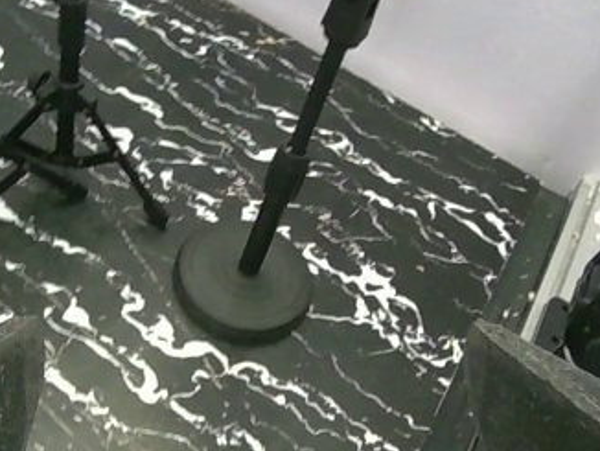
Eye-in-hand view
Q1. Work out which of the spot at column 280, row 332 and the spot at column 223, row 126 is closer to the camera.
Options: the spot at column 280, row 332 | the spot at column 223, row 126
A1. the spot at column 280, row 332

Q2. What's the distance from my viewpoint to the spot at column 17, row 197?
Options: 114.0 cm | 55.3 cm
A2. 55.3 cm

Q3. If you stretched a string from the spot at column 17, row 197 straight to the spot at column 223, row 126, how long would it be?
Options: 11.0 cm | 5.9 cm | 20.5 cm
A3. 20.5 cm

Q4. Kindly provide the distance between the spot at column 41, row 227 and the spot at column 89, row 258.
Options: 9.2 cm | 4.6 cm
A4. 4.6 cm

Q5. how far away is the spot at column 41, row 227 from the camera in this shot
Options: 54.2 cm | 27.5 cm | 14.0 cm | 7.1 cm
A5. 54.2 cm

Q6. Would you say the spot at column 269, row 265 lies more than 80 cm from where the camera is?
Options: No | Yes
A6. No

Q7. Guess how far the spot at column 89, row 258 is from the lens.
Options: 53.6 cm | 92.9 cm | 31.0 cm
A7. 53.6 cm

